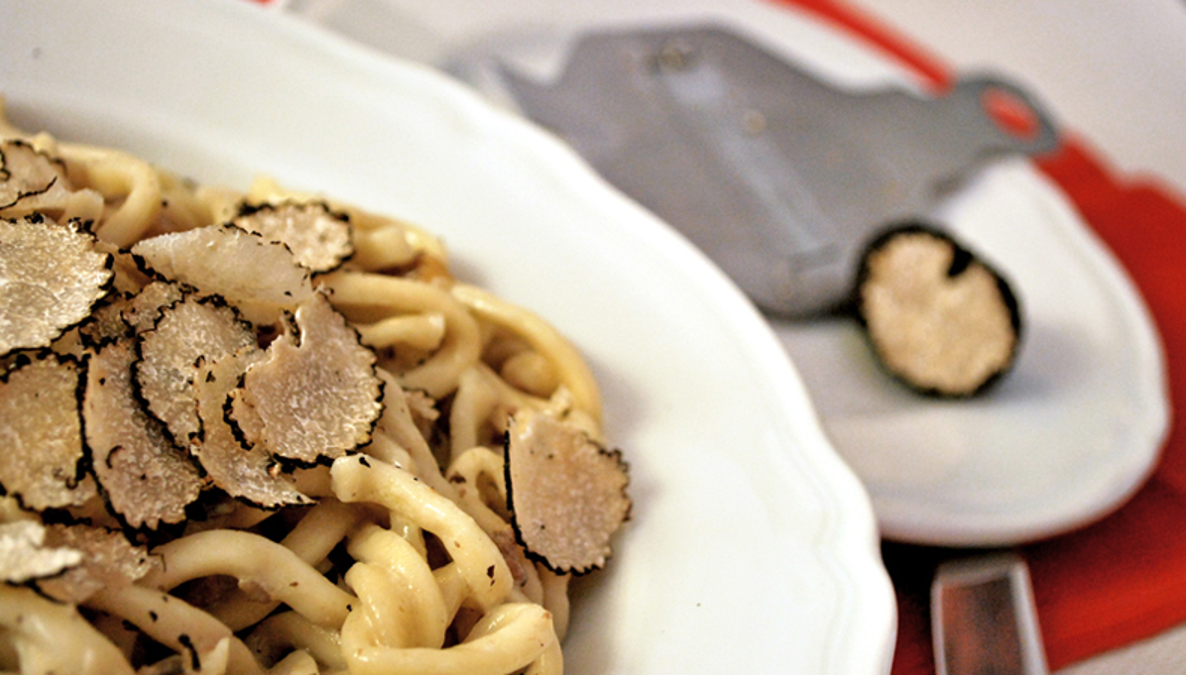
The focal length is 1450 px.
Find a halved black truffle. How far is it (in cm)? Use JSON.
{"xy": [936, 312], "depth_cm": 35.1}
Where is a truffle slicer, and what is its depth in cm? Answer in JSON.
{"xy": [757, 147], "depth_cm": 38.8}
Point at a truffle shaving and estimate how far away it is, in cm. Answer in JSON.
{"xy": [134, 446], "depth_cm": 22.9}
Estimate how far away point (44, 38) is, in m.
0.287
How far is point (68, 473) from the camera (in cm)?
22.5
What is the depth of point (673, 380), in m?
0.285
